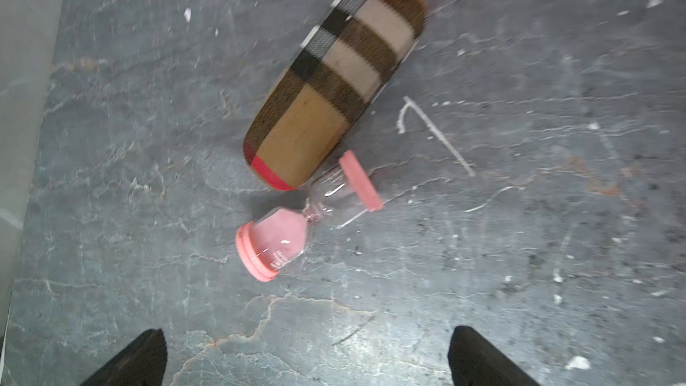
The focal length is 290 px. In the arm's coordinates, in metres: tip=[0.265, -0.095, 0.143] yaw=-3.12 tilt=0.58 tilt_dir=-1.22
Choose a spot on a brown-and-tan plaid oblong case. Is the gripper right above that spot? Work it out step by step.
Brown-and-tan plaid oblong case: at (356, 48)
Where the gripper would land: (343, 269)
Gap right in the picture: about 0.014 m
Gap up in the picture: about 0.139 m
Picture right, in the arm's axes = (cos(yaw), sin(yaw)) = (cos(-3.12), sin(-3.12)) = (-1.000, -0.022)
Picture up, in the arm's axes = (-sin(yaw), cos(yaw)) = (0.022, -1.000)
Move = gap right * picture right + gap up * picture up = 0.014 * (-1.000, -0.022) + 0.139 * (0.022, -1.000) = (-0.011, -0.139) m
New position = tip + move = (0.265, -0.095) + (-0.011, -0.139) = (0.254, -0.234) m
Length of the move = sqrt((-0.011)^2 + (-0.139)^2) = 0.139 m
Lined up (within 0.02 m)? 0.139 >= 0.02, so no
